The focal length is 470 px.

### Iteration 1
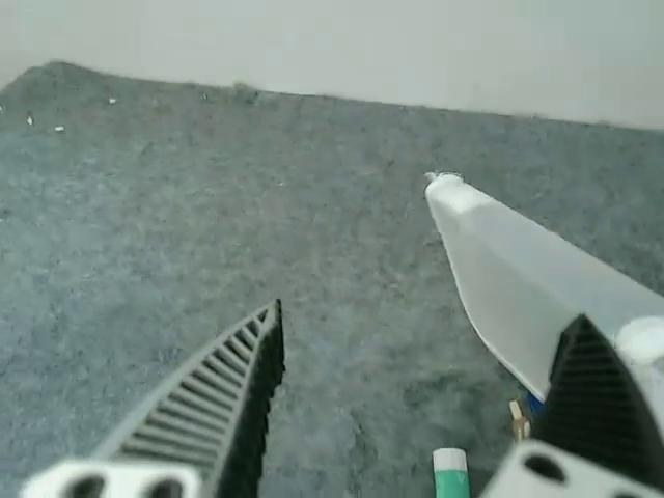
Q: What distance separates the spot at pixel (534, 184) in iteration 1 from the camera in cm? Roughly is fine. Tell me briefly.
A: The depth is 45 centimeters.
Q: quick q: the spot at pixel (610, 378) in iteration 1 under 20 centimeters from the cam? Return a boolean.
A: true

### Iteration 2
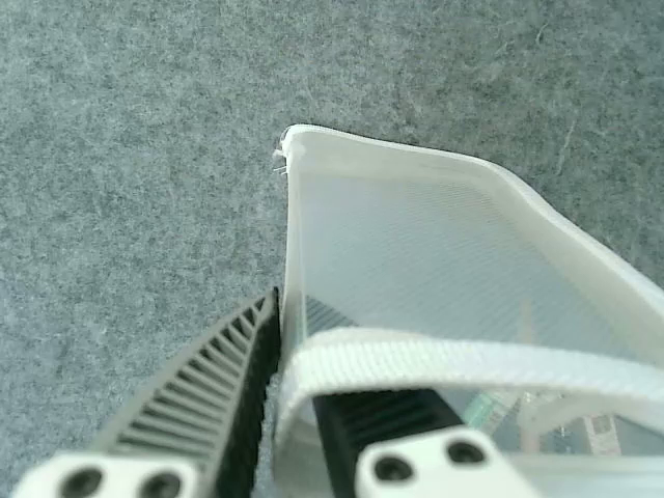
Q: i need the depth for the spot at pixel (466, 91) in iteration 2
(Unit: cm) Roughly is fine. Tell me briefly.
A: 28 centimeters or so.

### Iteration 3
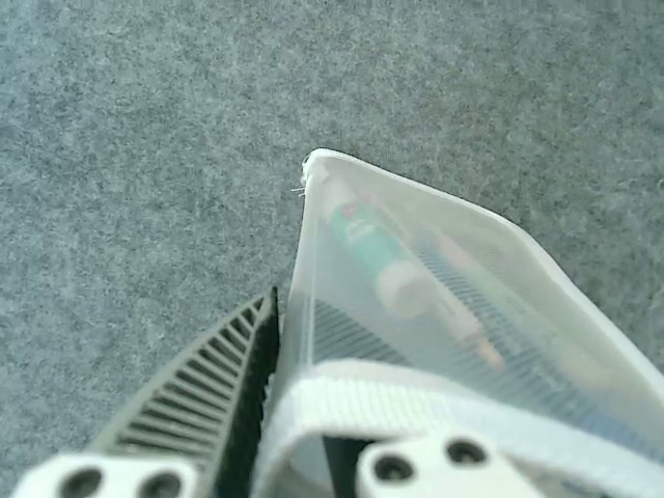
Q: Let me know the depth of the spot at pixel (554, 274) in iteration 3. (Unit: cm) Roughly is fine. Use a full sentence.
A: The camera is 27 centimeters from the spot at pixel (554, 274) in iteration 3.
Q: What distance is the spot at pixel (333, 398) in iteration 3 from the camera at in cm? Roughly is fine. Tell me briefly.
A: Close to 8 centimeters.

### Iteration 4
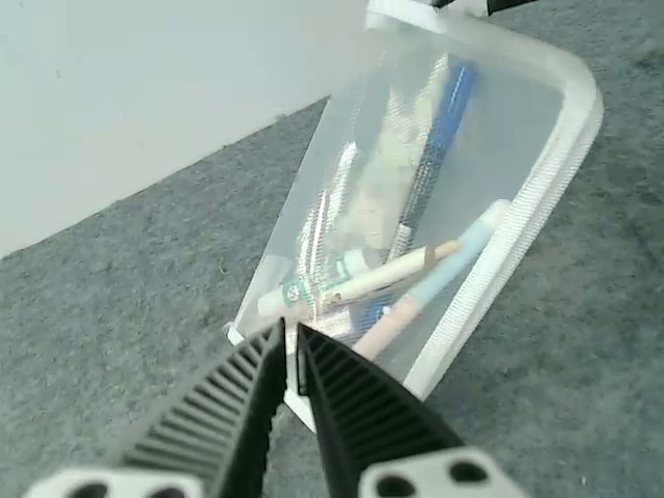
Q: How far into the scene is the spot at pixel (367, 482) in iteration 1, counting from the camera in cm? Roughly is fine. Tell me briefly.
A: Approximately 29 centimeters.
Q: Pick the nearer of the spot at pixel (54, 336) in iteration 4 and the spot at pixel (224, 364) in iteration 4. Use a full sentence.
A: The nearer one is the spot at pixel (224, 364) in iteration 4.
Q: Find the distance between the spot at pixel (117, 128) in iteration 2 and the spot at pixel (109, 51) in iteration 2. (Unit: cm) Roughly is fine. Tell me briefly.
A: Close to 4 centimeters.
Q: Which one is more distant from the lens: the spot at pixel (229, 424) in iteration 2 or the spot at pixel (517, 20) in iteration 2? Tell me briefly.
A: The spot at pixel (517, 20) in iteration 2 is farther.
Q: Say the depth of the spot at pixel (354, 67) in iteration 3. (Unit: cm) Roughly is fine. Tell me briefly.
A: It's about 26 centimeters away.
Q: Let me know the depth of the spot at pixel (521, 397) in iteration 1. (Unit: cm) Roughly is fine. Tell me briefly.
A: Roughly 32 centimeters.
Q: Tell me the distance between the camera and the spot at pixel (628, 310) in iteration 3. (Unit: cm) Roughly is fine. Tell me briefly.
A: I'd estimate 27 centimeters.
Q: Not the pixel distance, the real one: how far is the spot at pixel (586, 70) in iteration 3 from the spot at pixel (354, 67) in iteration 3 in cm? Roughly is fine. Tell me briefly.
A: Just about 14 centimeters.
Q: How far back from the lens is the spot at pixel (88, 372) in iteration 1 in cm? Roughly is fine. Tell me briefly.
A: Approximately 33 centimeters.
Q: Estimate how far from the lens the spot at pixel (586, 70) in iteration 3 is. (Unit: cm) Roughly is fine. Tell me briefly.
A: That's 28 centimeters.
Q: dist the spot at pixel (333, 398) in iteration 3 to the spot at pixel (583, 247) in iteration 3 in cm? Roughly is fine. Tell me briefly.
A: That's roughly 24 centimeters.
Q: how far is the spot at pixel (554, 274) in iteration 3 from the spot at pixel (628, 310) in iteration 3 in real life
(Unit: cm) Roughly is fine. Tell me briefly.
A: ~5 centimeters
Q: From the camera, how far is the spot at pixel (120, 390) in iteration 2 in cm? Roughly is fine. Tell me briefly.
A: Roughly 27 centimeters from the viewpoint.
